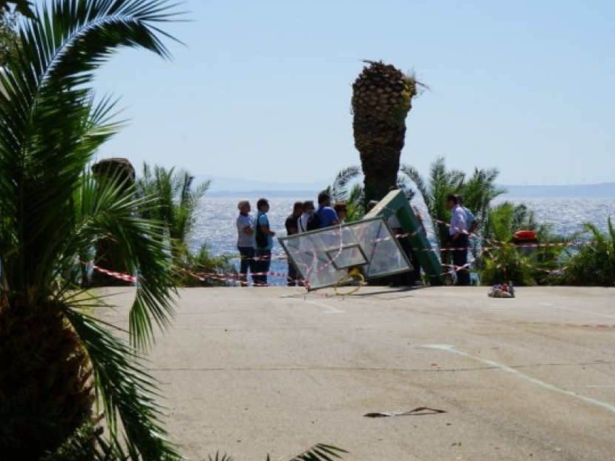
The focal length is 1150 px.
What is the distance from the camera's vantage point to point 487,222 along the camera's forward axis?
2889cm

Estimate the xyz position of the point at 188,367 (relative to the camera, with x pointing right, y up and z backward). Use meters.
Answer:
(-1.19, -1.37, -11.58)

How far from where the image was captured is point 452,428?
8.58 meters

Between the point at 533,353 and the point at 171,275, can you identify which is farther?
the point at 533,353

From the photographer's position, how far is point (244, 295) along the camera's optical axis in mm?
20490

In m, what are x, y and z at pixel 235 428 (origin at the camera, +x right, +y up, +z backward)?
(-0.53, -1.47, -8.57)

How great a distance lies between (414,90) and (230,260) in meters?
7.23

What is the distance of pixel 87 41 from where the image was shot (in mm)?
7271

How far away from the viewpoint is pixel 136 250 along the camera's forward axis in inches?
285

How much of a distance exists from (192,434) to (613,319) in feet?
30.9

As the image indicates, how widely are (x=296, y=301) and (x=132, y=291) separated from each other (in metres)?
2.86

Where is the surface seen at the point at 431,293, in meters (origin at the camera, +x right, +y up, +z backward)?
(2.24, -1.15, -20.83)

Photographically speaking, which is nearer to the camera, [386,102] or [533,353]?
[533,353]

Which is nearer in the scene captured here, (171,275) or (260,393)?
(171,275)

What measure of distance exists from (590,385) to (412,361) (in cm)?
210

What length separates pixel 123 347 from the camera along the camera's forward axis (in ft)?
23.4

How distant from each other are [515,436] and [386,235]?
1394cm

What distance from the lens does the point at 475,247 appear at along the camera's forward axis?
93.1ft

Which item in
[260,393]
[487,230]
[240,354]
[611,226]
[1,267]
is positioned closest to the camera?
[1,267]

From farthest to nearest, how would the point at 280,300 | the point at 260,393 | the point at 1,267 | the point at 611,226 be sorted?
1. the point at 611,226
2. the point at 280,300
3. the point at 260,393
4. the point at 1,267

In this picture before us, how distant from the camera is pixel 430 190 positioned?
30763 mm

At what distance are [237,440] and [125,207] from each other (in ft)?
6.36

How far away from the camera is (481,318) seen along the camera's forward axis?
16.2 meters
